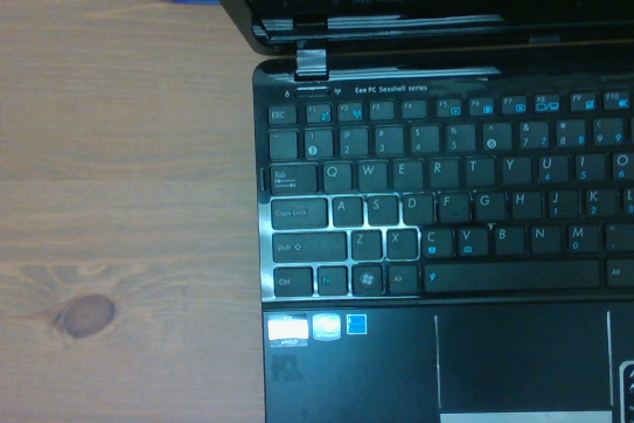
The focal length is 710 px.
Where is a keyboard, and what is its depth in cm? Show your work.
Pixel: (572, 185)
Endpoints: (500, 76), (502, 296)
Size in pixels = √((502 − 500)² + (296 − 76)²) = 220 px
True size ≈ 11.1 cm
Depth = focal length × true size ÷ size in pixels = 710 × 11.1 ÷ 220 = 35.8 cm
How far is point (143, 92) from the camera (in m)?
0.385
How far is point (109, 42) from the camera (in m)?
0.387
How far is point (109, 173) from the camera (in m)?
0.382
